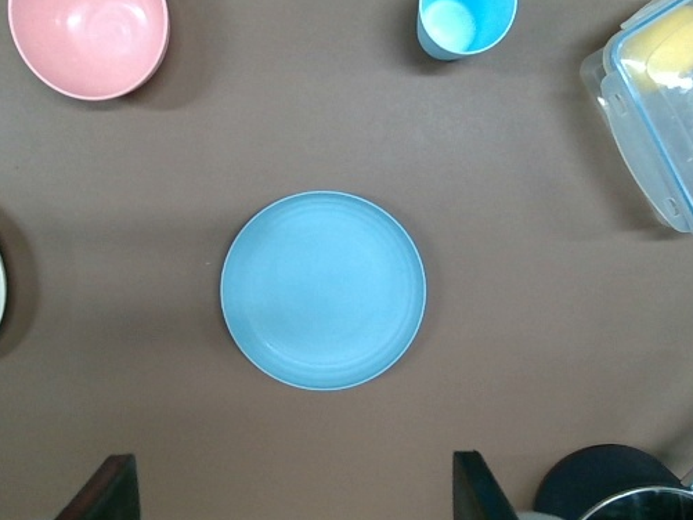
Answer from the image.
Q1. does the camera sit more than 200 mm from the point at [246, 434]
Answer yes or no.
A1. yes

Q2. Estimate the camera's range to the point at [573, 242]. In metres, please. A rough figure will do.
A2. 0.54

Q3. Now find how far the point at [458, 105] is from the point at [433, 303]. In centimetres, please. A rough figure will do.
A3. 20

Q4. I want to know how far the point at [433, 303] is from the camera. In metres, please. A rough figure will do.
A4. 0.55

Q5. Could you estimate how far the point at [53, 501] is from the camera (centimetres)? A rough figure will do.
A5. 57

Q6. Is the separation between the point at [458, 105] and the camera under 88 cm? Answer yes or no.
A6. yes

